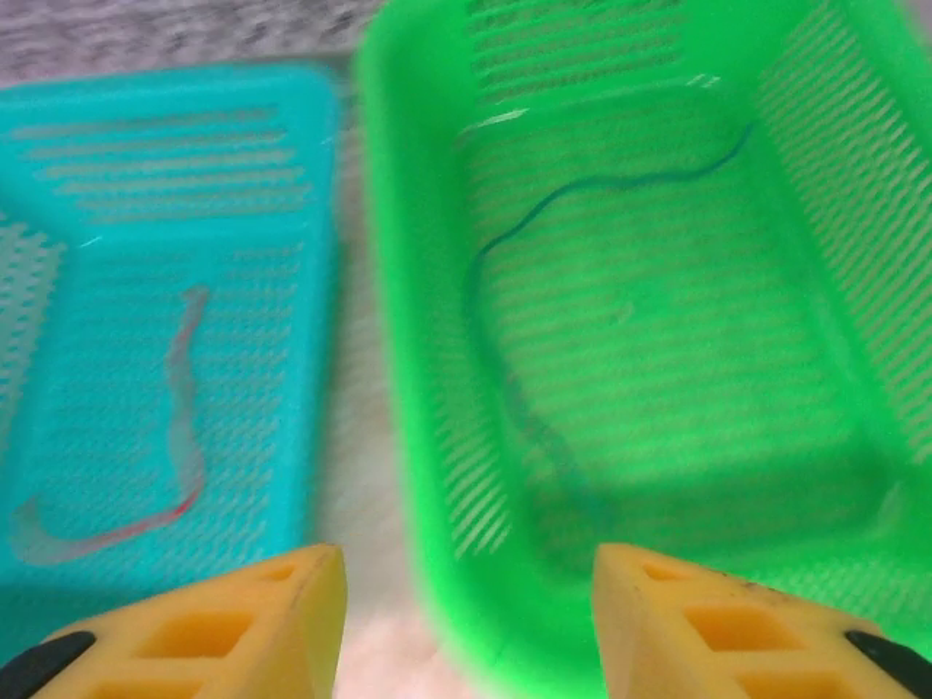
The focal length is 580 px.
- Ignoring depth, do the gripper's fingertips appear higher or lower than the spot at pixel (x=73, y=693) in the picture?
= higher
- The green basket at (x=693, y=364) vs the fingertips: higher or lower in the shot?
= higher
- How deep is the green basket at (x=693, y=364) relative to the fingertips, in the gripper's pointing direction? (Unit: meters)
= 0.219
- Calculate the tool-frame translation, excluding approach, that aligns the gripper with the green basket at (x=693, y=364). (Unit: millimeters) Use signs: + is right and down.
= [+129, +72]
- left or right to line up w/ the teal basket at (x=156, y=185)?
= left
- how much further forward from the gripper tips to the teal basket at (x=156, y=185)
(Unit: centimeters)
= 30.8
